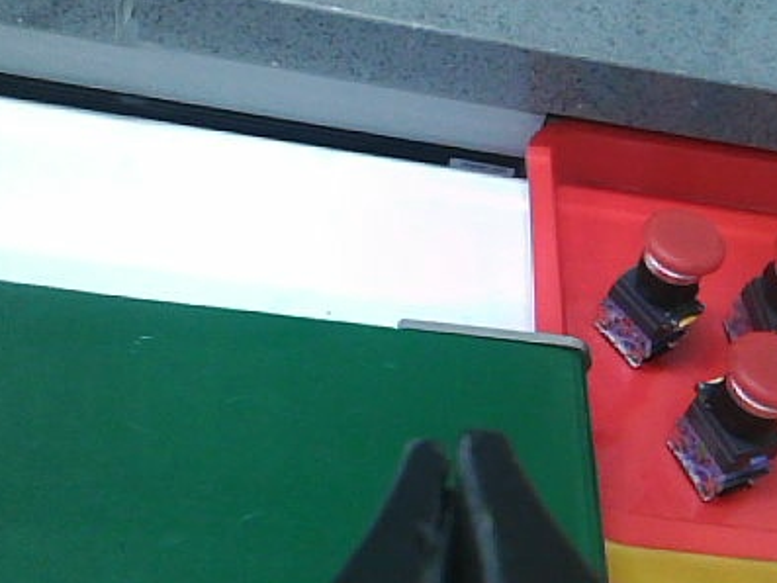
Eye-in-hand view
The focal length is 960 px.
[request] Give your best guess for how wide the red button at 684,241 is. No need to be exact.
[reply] Around 4 cm.
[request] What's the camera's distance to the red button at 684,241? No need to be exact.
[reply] Around 43 cm.
